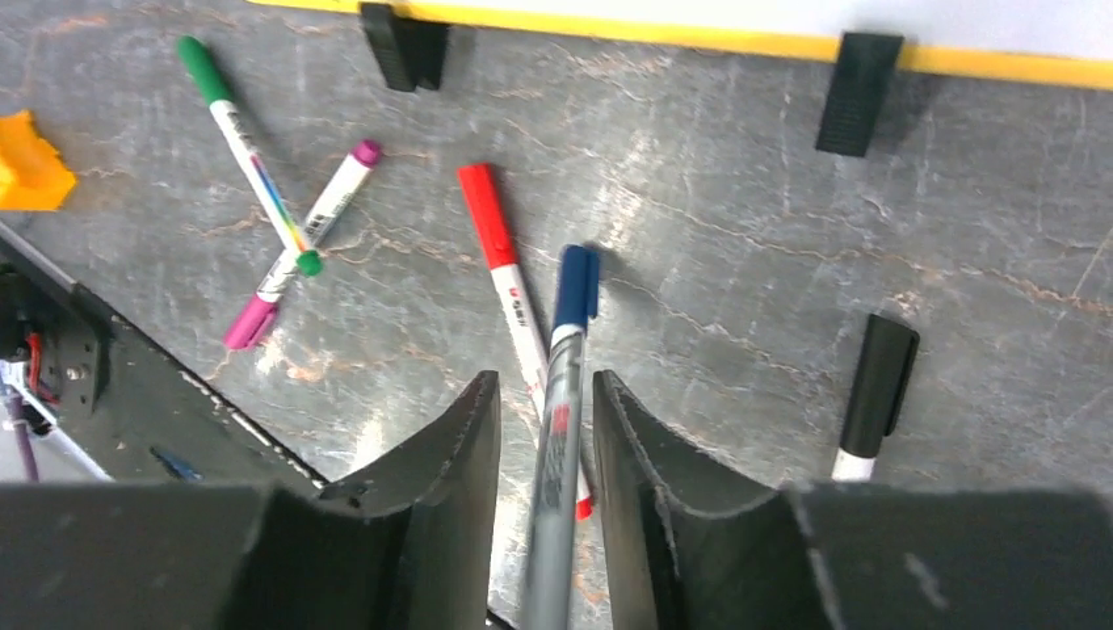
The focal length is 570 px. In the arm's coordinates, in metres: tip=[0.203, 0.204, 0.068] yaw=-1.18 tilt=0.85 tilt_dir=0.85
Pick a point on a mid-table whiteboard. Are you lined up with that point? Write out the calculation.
Mid-table whiteboard: at (1021, 40)
Spot straight below the gripper: (579, 367)
Error right in the image ≈ 0.098 m
Error up in the image ≈ 0.080 m
Image right, in the arm's axes = (cos(yaw), sin(yaw)) = (cos(-1.18), sin(-1.18)) = (0.381, -0.925)
Image up, in the arm's axes = (-sin(yaw), cos(yaw)) = (0.925, 0.381)
Move = error right × image right + error up × image up = 0.098 × (0.381, -0.925) + 0.080 × (0.925, 0.381) = (0.111, -0.060) m
Goal = tip + move = (0.203, 0.204) + (0.111, -0.060) = (0.314, 0.144) m
Distance to move = √(0.111² + (-0.060)²) = 0.126 m
Lined up (within 0.02 m)? 0.126 ≥ 0.02, so no
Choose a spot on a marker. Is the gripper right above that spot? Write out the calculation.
Marker: at (190, 49)
Spot straight below the gripper: (579, 367)
Error right in the image ≈ -0.220 m
Error up in the image ≈ 0.128 m
Image right, in the arm's axes = (cos(yaw), sin(yaw)) = (cos(-1.18), sin(-1.18)) = (0.381, -0.925)
Image up, in the arm's axes = (-sin(yaw), cos(yaw)) = (0.925, 0.381)
Move = error right × image right + error up × image up = -0.220 × (0.381, -0.925) + 0.128 × (0.925, 0.381) = (0.035, 0.252) m
Goal = tip + move = (0.203, 0.204) + (0.035, 0.252) = (0.238, 0.456) m
Distance to move = √(0.035² + 0.252²) = 0.254 m
Lined up (within 0.02 m)? 0.254 ≥ 0.02, so no
